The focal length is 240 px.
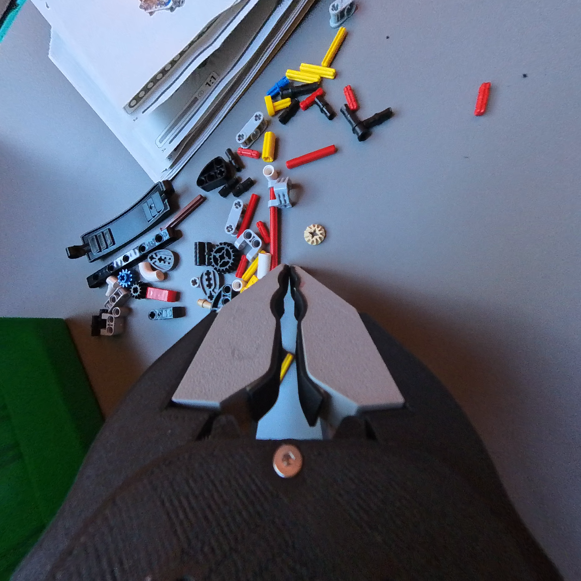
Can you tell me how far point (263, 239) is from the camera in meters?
0.158

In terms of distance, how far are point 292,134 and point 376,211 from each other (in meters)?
0.075

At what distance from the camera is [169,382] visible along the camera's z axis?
0.069m

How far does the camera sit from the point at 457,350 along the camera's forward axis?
5.09 inches

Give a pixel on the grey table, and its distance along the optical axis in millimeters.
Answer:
(440, 220), 133 millimeters

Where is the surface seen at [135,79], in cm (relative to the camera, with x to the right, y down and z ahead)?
(-10.4, -14.1, 16.3)

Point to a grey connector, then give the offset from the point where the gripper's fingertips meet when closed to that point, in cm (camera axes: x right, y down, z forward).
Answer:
(281, 195), offset (-0.5, -4.2, -0.6)

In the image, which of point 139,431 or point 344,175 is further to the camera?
point 344,175

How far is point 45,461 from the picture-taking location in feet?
0.480

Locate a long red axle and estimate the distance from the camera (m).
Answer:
(273, 229), 0.154 m

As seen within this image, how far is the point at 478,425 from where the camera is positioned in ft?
0.411

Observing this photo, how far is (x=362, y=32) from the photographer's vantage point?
14.7 cm

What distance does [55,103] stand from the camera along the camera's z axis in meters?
0.218

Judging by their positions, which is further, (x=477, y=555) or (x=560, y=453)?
(x=560, y=453)

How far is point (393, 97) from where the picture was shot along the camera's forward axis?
0.142 meters

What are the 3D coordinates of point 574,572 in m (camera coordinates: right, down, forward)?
(0.131, 0.130, 0.113)

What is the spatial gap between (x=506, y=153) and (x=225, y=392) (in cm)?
17.3

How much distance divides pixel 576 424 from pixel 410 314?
0.283ft

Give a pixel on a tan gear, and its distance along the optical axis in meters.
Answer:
(314,233), 0.151 meters

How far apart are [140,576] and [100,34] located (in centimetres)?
28.9
